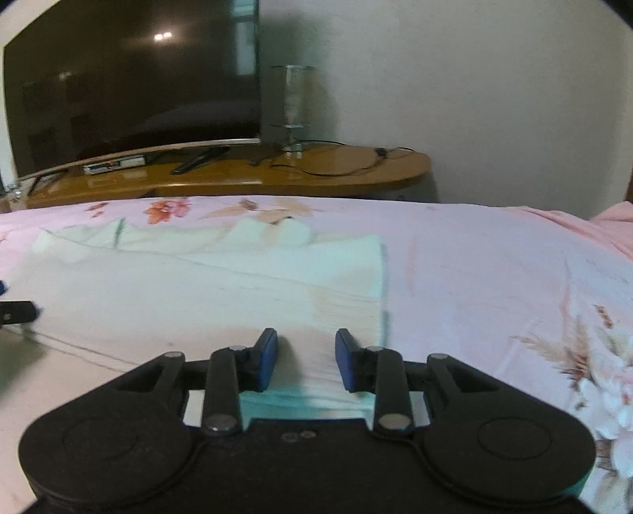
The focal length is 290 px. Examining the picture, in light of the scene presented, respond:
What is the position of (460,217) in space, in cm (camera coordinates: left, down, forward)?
(-18.1, -6.3, 32.2)

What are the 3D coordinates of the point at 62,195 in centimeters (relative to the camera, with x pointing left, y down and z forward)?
(80.7, -23.9, 68.5)

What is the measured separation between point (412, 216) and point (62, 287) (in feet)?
1.201

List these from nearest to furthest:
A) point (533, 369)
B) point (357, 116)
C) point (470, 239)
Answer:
point (533, 369) → point (470, 239) → point (357, 116)

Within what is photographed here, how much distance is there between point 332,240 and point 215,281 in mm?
105

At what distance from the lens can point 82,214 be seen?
325 mm

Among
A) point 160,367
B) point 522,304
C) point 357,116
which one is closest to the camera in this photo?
point 160,367

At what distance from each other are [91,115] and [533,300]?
112.5 centimetres

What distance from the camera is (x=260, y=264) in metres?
0.226

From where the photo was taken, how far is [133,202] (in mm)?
347

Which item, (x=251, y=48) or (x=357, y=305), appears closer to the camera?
(x=357, y=305)

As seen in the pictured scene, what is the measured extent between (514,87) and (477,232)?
944 mm

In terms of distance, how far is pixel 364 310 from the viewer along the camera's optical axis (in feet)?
0.622

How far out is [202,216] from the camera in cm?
30.3

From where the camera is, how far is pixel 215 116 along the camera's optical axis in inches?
26.83

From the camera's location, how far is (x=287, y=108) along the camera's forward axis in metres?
0.781

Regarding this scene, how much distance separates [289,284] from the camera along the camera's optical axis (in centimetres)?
20.8

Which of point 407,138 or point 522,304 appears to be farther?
point 407,138

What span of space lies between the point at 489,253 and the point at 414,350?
0.161 meters

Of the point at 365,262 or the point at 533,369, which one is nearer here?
the point at 533,369

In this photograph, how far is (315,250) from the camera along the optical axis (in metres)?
0.240

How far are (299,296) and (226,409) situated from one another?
0.138 meters

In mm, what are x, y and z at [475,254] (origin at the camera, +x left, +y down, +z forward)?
(-158, -15, 253)
